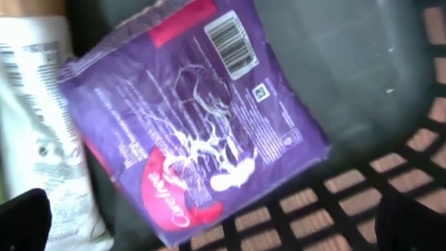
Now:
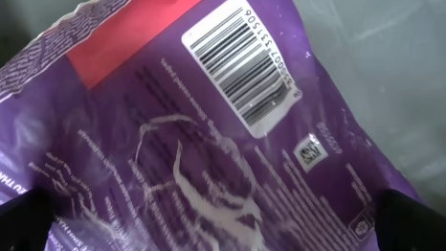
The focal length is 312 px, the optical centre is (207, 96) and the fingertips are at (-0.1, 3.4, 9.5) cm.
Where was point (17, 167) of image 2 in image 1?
[113, 87]
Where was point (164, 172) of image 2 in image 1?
[189, 93]
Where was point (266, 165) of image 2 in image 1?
[236, 94]
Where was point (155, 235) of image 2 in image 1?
[185, 124]
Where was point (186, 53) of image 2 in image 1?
[205, 35]
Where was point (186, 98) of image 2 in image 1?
[202, 57]
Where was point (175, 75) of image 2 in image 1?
[199, 45]
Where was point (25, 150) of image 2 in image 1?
[116, 78]
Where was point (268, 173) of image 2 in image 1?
[237, 98]
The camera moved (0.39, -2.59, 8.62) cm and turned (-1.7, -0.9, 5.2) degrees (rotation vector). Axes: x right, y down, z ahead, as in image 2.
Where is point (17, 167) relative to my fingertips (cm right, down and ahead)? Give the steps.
In image 1: (113, 87)
Lens distortion: small
With the camera's turn undone = (113, 87) rotated by (1.7, 0.9, -5.2) degrees = (117, 86)
Disparity in x = 117 - 17 = 100 px
Pixels from centre = 117 - 207 = -90 px
Depth = (focal length · move right - pixels from centre · move ahead) / disparity = (312 · 0.39 - (-90) · 8.62) / 100 = (121.68 - (-775.8)) / 100 = 897.48 / 100 = 9.0 cm
Right of the camera = (x - centre x) · depth / focal length = (17 - 207) · 9.0 / 312 = -5.5 cm
Down from the camera = (y - centre y) · depth / focal length = (167 - 96) · 9.0 / 312 = 2.0 cm
Offset = (right, down, depth) - fingertips = (-5.5, 2.0, 9.0) - (-0.1, 3.4, 9.5) = (-5.4, -1.4, -0.5) cm
If I closed now, would that point be between the fingertips? no
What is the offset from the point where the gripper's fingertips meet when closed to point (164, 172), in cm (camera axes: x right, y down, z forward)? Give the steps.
In image 1: (189, 93)
Lens distortion: small
With the camera's turn undone = (189, 93) rotated by (1.7, 0.9, -5.2) degrees = (193, 85)
Disparity in y = 85 - 172 = -87 px
Pixels from centre = 85 - 96 = -11 px
Depth = (focal length · move down - pixels from centre · move ahead) / disparity = (312 · (-2.59) - (-11) · 8.62) / (-87) = (-808.08 - (-94.82)) / (-87) = -713.26 / (-87) = 8.2 cm
Right of the camera = (x - centre x) · depth / focal length = (164 - 207) · 8.2 / 312 = -1.1 cm
Down from the camera = (y - centre y) · depth / focal length = (172 - 96) · 8.2 / 312 = 2.0 cm
Offset = (right, down, depth) - fingertips = (-1.1, 2.0, 8.2) - (-0.1, 3.4, 9.5) = (-1.0, -1.4, -1.3) cm
If I closed now, would that point be between the fingertips? no
